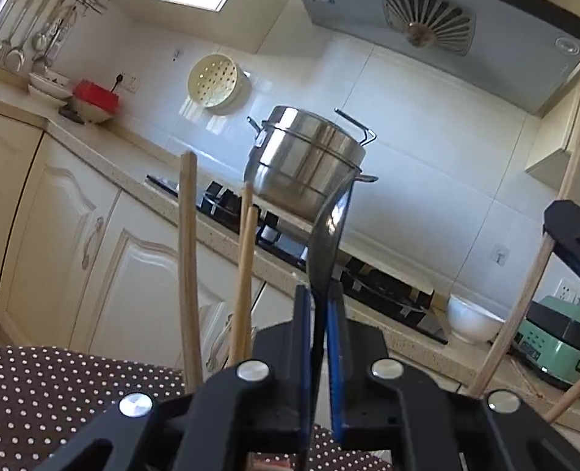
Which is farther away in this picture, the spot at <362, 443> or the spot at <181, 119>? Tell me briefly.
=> Farther: the spot at <181, 119>
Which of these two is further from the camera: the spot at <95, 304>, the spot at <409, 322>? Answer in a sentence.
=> The spot at <95, 304> lies farther out.
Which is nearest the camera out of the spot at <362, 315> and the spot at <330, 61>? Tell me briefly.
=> The spot at <362, 315>.
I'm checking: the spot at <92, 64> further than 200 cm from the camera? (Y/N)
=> N
